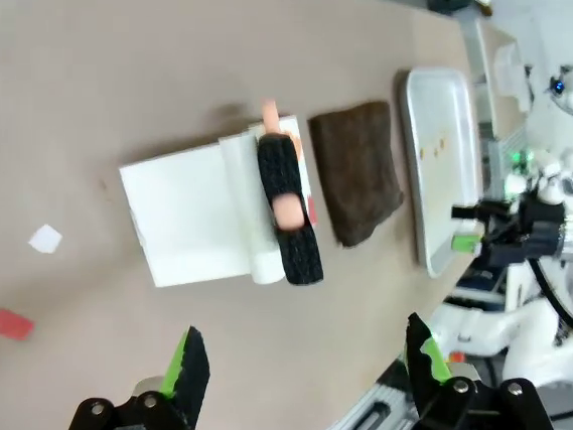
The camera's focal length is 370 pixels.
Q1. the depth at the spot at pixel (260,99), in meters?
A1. approx. 0.356 m

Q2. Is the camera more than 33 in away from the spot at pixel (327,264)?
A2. nope

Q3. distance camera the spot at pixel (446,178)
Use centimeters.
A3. approx. 69.3 cm

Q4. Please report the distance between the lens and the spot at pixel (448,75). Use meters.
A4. approx. 0.661 m

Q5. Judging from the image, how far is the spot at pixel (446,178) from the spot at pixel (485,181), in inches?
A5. approx. 50.5 in

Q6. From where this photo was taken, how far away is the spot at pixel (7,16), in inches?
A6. approx. 7.2 in

